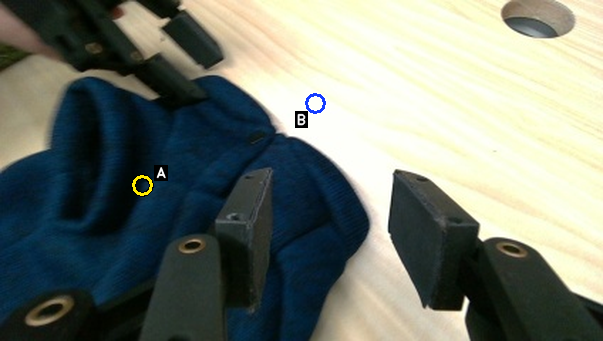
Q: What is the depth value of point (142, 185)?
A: 17.8 cm
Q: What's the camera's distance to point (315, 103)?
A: 21.2 cm
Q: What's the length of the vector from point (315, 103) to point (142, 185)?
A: 12.0 cm
